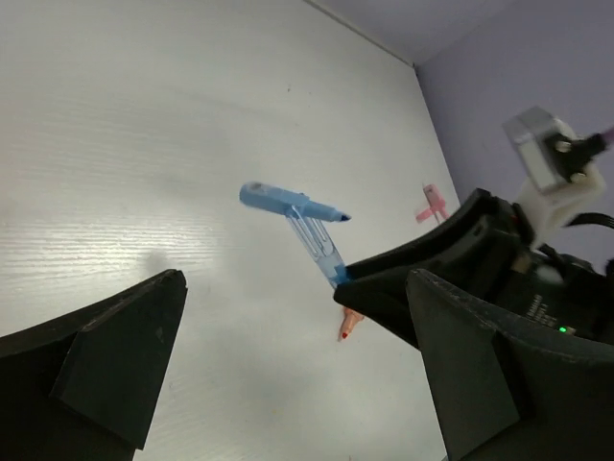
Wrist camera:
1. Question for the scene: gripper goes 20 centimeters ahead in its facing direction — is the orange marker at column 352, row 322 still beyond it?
no
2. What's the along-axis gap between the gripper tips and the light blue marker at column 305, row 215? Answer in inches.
3.7 inches.
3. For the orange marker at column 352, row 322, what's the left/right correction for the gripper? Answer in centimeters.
Best guess: 5.4 centimeters to the right.
